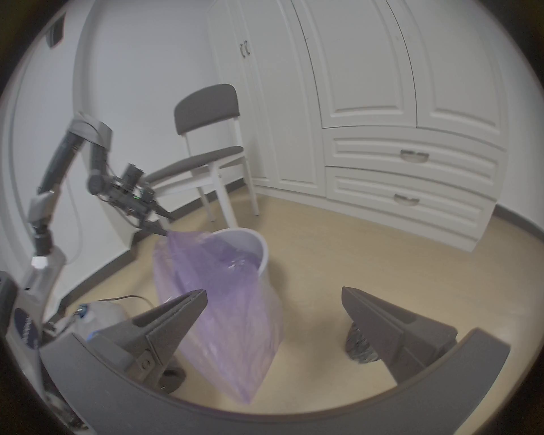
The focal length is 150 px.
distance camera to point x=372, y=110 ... 413 mm.
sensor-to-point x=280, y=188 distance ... 1018 mm.
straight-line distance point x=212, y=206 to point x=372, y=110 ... 1267 mm.
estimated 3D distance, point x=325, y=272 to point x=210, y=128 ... 1314 mm.
